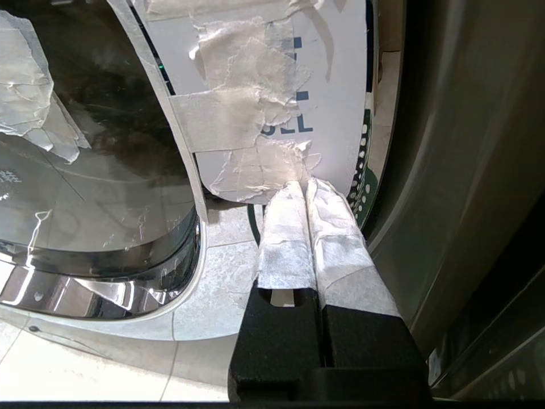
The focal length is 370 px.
Q: Check: pixel (85, 258) nearer than 30 in to camera?
A: yep
Q: Find the distance between pixel (267, 124) and the camera. (in inches)
A: 5.6
Q: ok so pixel (78, 300) and pixel (18, 371), which one is further away from the camera in this shot
A: pixel (18, 371)
Q: distance from camera to pixel (337, 115), in inches?
A: 5.4
Q: What's the z-distance of pixel (81, 314) from the camera, in inches?
A: 13.1
